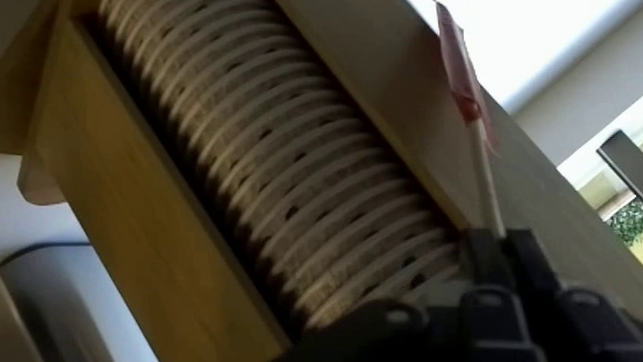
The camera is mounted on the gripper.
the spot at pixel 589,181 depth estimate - 1.086m
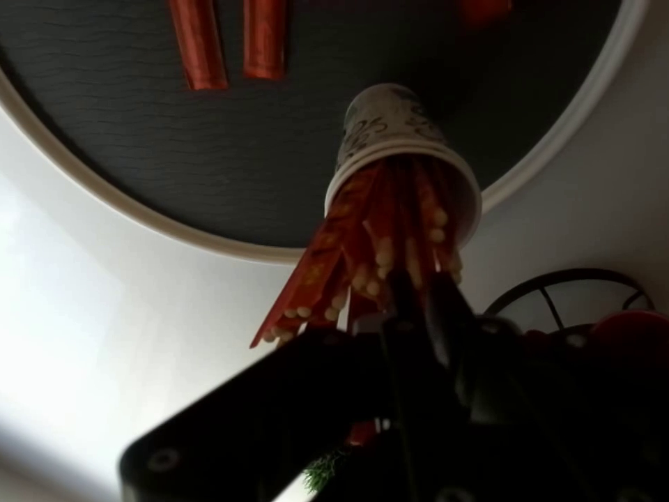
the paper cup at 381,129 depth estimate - 0.297m
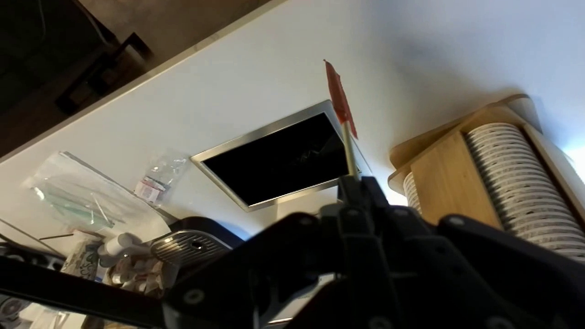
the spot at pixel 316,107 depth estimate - 0.511m
